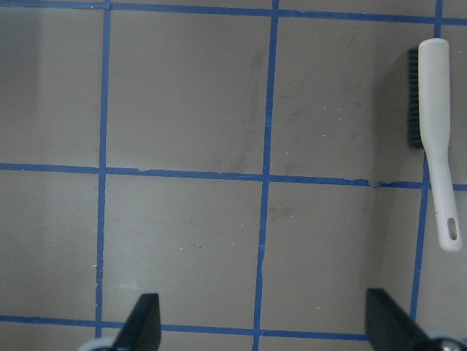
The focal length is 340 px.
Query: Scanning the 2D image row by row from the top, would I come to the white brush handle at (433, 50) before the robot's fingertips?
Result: Yes.
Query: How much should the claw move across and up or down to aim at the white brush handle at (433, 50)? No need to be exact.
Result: 245 millimetres right and 192 millimetres up should do it.
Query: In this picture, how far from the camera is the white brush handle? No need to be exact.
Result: 441 millimetres or so.
